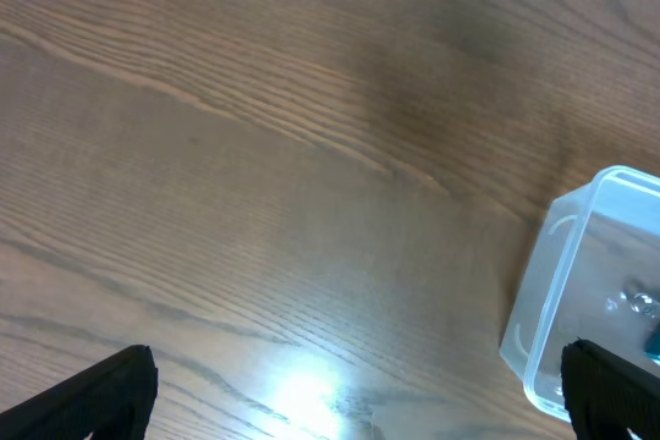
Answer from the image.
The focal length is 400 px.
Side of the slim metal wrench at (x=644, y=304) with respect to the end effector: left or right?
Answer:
right
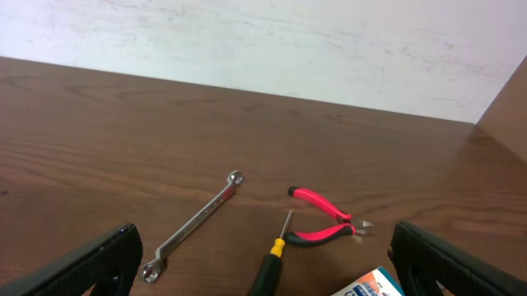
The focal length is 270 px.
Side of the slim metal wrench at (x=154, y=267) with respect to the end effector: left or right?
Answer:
left
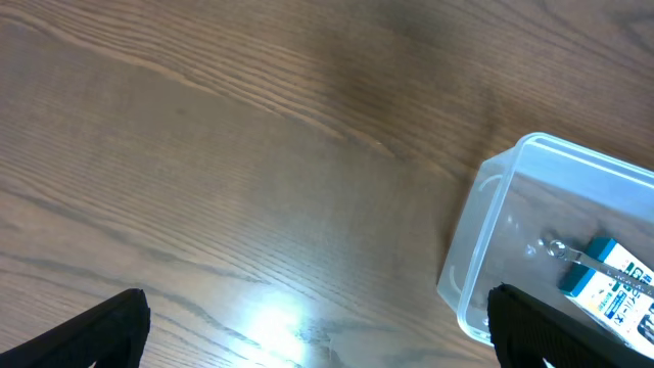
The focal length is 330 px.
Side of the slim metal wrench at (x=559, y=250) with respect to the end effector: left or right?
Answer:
right
